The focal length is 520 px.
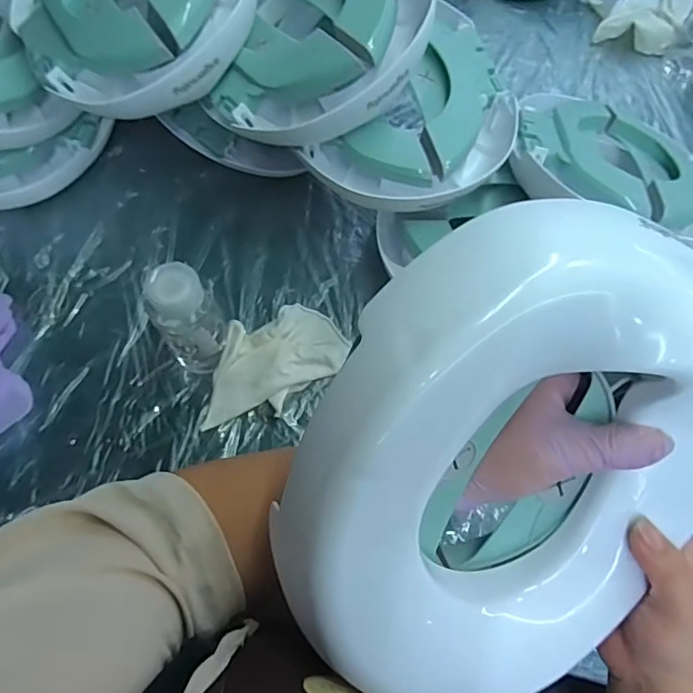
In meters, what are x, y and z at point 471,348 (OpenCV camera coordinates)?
(0.051, 0.001, 0.210)

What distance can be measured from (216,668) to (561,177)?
514mm

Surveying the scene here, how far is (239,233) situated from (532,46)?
52.2 centimetres

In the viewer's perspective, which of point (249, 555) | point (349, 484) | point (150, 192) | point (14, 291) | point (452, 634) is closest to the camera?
point (349, 484)

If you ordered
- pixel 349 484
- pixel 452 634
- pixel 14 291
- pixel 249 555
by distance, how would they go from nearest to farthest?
pixel 349 484, pixel 452 634, pixel 249 555, pixel 14 291

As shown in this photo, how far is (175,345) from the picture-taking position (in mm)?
499

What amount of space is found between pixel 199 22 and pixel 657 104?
63.2 centimetres

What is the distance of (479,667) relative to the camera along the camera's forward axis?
11.21 inches

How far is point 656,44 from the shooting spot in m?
0.753

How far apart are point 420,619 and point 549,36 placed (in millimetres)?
830

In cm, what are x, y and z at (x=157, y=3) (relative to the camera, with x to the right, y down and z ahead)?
(-16.3, -29.6, 45.7)

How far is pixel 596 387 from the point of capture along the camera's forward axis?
277mm

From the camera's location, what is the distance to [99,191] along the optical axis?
2.105 ft

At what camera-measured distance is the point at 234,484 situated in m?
0.330

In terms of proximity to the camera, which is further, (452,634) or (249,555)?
(249,555)

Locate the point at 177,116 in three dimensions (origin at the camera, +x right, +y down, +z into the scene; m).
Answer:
(-0.191, -0.261, 0.599)

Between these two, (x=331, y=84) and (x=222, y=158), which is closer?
(x=331, y=84)

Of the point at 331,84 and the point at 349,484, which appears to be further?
the point at 331,84

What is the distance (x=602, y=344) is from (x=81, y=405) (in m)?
0.510

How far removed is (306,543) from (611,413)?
17.7 cm

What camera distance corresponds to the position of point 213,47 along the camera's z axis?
464mm

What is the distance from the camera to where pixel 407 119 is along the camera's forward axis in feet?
1.701

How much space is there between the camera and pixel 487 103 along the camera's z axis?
540 millimetres
